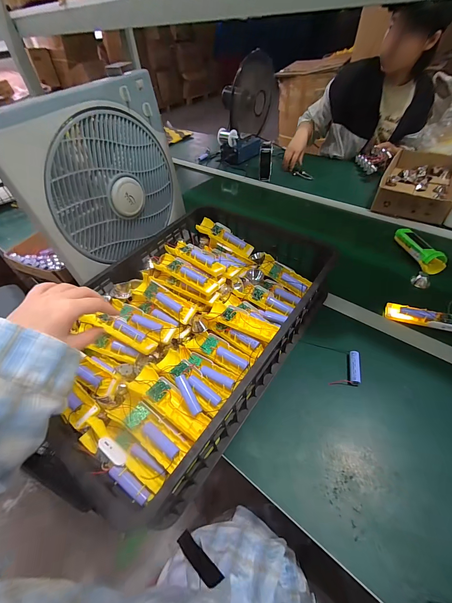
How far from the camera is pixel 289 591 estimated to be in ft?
1.29

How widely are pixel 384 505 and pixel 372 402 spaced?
16.1 centimetres

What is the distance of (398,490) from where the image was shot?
0.39 metres

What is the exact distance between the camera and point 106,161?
1.787ft

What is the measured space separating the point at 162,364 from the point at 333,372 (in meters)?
0.34

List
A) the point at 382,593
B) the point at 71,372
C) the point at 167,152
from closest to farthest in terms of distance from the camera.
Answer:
the point at 71,372 → the point at 382,593 → the point at 167,152

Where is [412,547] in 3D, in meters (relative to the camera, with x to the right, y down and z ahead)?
(0.258, 0.339, 0.357)

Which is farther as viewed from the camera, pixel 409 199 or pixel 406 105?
pixel 406 105

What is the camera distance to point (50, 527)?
97.4 cm

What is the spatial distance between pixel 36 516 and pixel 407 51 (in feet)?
7.09

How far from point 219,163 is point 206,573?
1.41 m

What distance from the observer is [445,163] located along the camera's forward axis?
3.323ft

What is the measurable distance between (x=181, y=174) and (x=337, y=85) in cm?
79.8

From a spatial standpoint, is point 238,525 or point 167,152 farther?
point 167,152

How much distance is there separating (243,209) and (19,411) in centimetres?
131.0

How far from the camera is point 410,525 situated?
37.0 centimetres

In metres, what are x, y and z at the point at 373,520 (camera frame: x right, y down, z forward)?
(0.212, 0.314, 0.372)

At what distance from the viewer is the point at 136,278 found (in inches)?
24.49

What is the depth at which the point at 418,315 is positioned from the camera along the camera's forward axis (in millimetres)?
576

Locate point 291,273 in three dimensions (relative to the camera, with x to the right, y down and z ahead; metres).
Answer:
(0.156, -0.067, 0.614)

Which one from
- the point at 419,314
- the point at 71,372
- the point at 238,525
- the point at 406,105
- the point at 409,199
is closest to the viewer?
the point at 71,372

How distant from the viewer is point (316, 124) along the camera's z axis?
3.876 feet

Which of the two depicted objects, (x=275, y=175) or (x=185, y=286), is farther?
(x=275, y=175)
